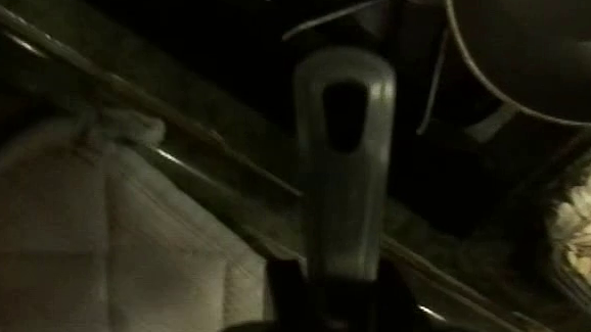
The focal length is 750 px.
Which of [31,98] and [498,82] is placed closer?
[31,98]

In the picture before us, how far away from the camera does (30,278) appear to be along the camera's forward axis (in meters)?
0.307

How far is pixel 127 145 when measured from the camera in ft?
0.937

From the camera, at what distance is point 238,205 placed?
0.323 meters

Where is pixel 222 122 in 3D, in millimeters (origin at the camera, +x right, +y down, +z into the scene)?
(-48, -28, 482)

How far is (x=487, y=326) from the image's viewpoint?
2.005 feet

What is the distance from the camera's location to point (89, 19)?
1.410 feet

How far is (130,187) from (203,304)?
7.1cm

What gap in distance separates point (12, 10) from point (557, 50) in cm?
30.0

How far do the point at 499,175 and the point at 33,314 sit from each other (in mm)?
330

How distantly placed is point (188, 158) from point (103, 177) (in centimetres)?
3.9

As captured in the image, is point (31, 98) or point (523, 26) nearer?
point (31, 98)

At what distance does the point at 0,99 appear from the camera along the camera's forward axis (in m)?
0.274

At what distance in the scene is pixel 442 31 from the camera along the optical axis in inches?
16.77

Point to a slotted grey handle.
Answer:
(345,204)

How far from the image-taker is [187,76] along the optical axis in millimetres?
461

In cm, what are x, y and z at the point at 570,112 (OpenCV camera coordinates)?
(13.9, -2.6, 41.4)

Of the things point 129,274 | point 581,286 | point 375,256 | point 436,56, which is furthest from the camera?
point 581,286
